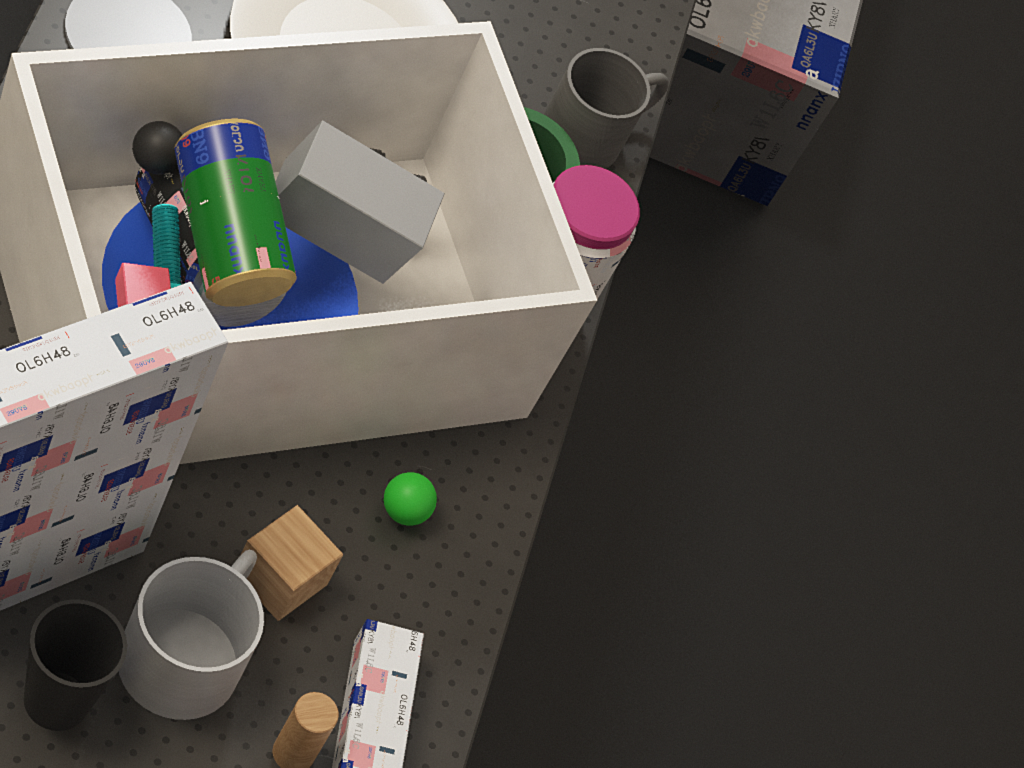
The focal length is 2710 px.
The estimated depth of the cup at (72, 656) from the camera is 1.88m.
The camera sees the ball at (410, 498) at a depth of 2.02m.
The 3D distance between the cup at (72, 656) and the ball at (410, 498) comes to 0.29m.
